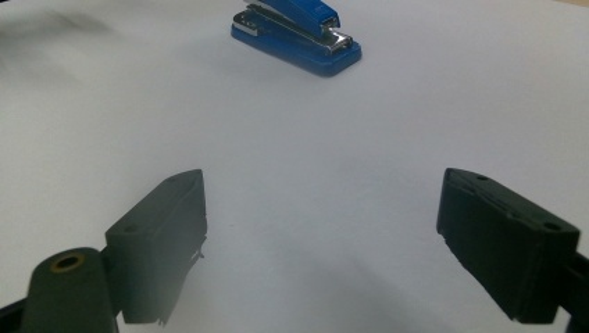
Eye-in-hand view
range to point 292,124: 21 centimetres
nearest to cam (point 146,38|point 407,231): point 407,231
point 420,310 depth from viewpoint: 12 centimetres
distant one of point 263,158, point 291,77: point 291,77
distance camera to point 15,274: 15 centimetres
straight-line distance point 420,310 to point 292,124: 13 centimetres
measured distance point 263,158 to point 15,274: 14 centimetres
